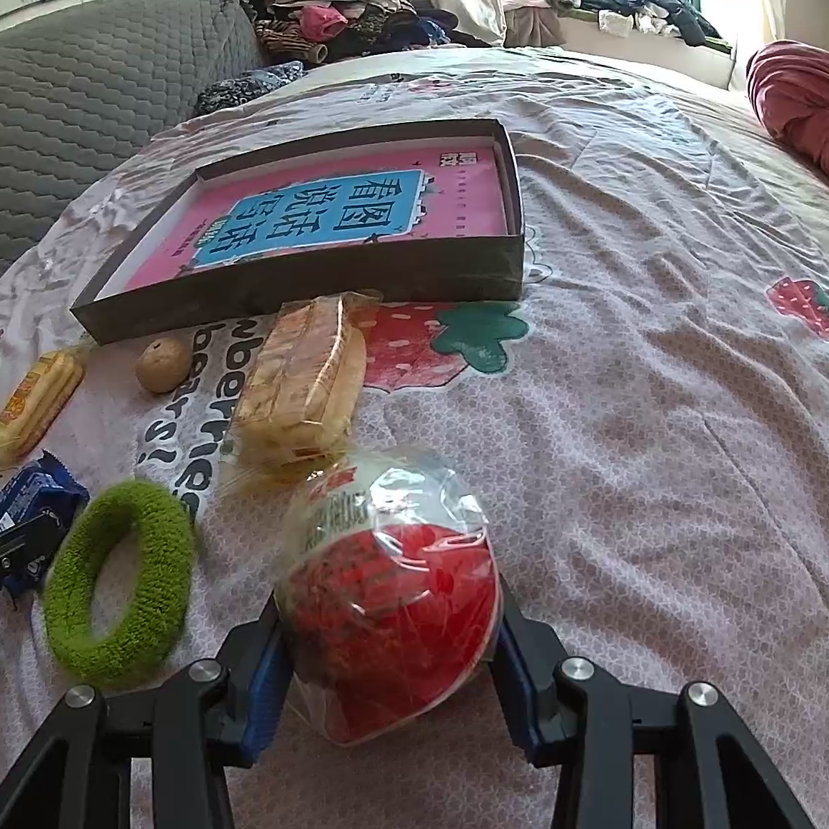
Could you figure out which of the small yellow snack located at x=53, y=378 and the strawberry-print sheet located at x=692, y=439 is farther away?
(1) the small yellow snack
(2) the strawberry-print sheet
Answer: (1)
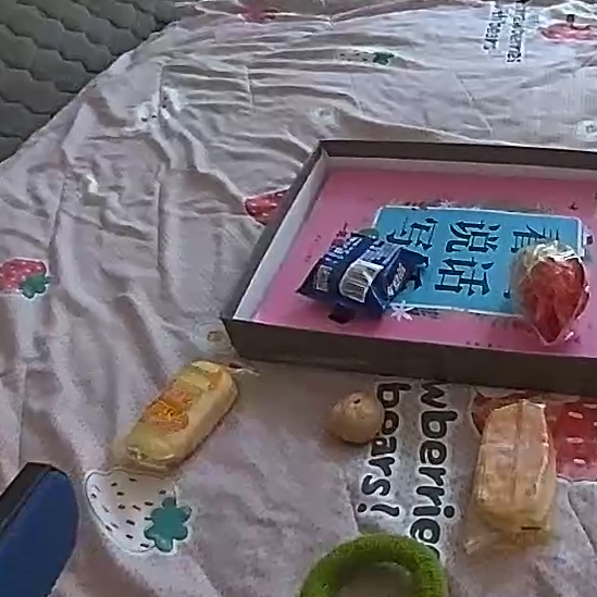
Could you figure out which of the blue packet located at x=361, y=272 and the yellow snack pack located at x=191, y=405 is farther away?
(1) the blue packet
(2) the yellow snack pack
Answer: (1)
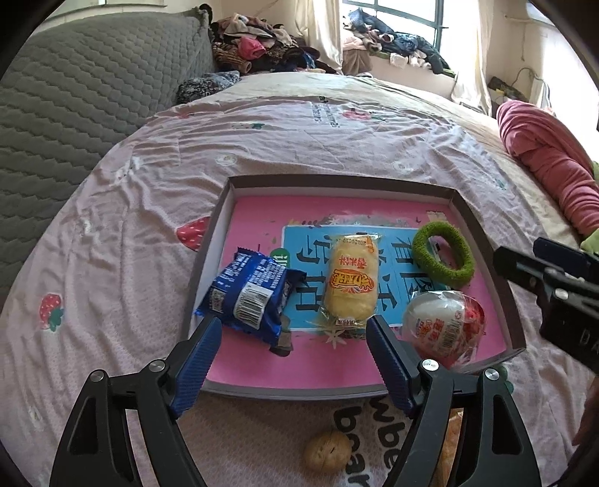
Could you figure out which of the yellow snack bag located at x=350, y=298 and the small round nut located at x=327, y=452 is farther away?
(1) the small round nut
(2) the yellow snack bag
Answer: (2)
